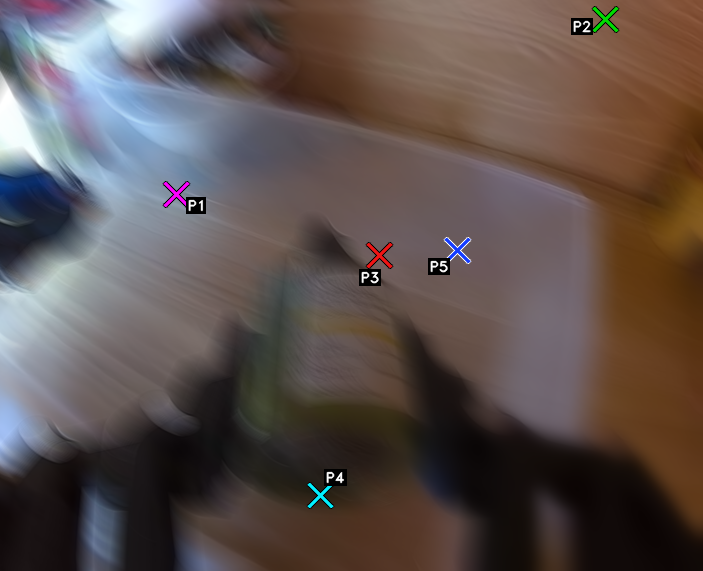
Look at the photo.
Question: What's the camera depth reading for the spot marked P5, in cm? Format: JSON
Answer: {"result_cm": 17.6}

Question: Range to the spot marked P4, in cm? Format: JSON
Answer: {"result_cm": 9.2}

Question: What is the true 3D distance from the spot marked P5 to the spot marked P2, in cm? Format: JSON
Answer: {"result_cm": 15.0}

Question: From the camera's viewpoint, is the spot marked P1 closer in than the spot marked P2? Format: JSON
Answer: {"result": false}

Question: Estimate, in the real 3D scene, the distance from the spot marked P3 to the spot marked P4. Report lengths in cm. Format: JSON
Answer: {"result_cm": 12.8}

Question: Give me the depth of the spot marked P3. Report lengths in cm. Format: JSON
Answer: {"result_cm": 20.0}

